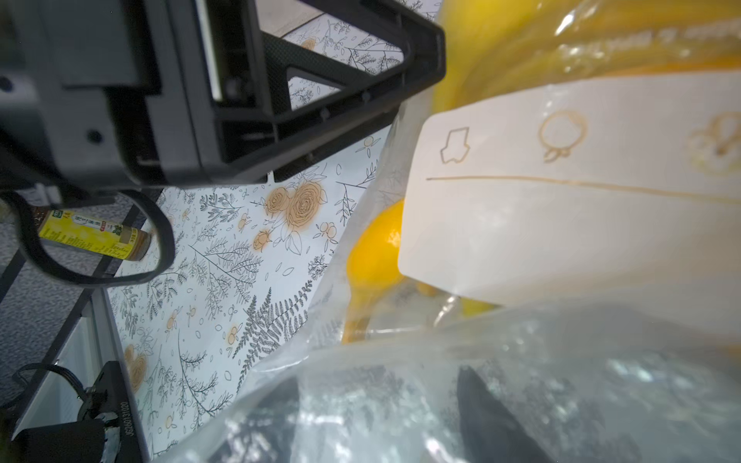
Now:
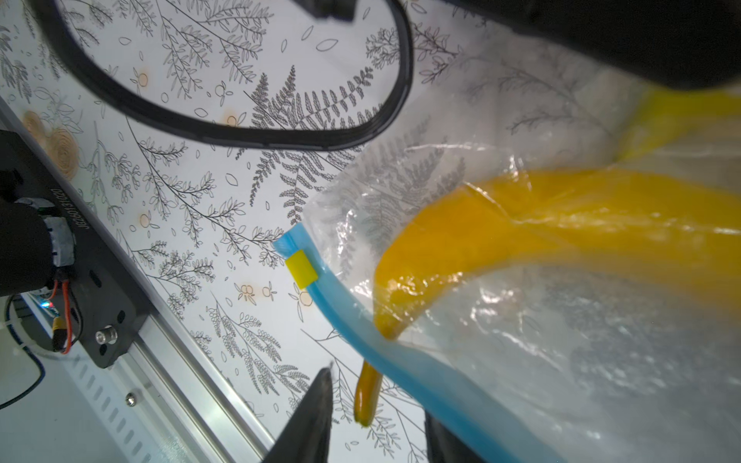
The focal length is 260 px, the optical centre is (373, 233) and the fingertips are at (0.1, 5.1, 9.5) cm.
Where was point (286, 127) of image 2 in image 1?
[263, 328]
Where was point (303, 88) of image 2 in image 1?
[275, 300]
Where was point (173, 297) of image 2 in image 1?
out of view
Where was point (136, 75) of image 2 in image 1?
[190, 310]
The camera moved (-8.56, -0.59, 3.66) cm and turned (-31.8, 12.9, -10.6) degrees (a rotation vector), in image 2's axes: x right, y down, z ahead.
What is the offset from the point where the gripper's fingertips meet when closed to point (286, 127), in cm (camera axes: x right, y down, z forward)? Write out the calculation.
Same point in image 1: (263, 328)
Lens distortion: small
With the camera's turn undone = (263, 328) rotated by (31.8, -12.9, 10.6) degrees = (184, 151)
Parallax in x = 184 - 286 = -102 px
Pixels from centre = 184 - 373 = -189 px
Depth = (focal length * move right - pixels from centre * move ahead) / parallax = (260 * (-8.56) - (-189) * 3.66) / (-102) = (-2225.6 - (-691.74)) / (-102) = -1533.86 / (-102) = 15.0 cm
Right of the camera ≈ -5.1 cm
Down from the camera ≈ -5.8 cm
From the fingertips = (right, down, depth) - fingertips = (-5.1, -5.8, 15.0) - (0.1, 5.1, 9.5) = (-5.2, -10.9, 5.5) cm
If I closed now, would that point be between the fingertips? no
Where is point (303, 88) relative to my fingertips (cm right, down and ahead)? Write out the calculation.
Same point in image 1: (275, 300)
Lens distortion: small
With the camera's turn undone = (275, 300) rotated by (31.8, -12.9, 10.6) degrees = (196, 122)
Parallax in x = 196 - 303 = -107 px
Pixels from centre = 196 - 373 = -177 px
Depth = (focal length * move right - pixels from centre * move ahead) / parallax = (260 * (-8.56) - (-177) * 3.66) / (-107) = (-2225.6 - (-647.82)) / (-107) = -1577.78 / (-107) = 14.7 cm
Right of the camera ≈ -4.0 cm
Down from the camera ≈ -7.6 cm
From the fingertips = (right, down, depth) - fingertips = (-4.0, -7.6, 14.7) - (0.1, 5.1, 9.5) = (-4.1, -12.7, 5.2) cm
If I closed now, would that point be between the fingertips? no
